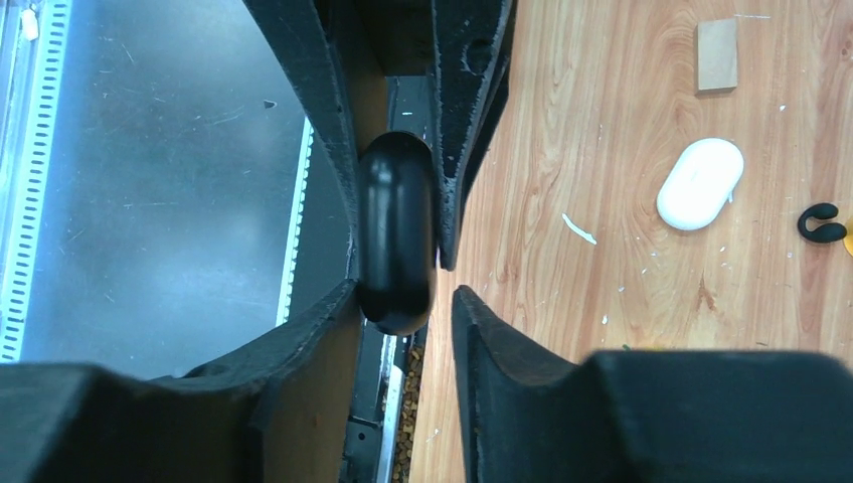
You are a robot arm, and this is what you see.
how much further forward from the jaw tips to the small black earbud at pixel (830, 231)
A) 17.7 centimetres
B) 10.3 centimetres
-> B)
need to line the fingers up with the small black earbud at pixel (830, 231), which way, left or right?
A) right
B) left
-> A)
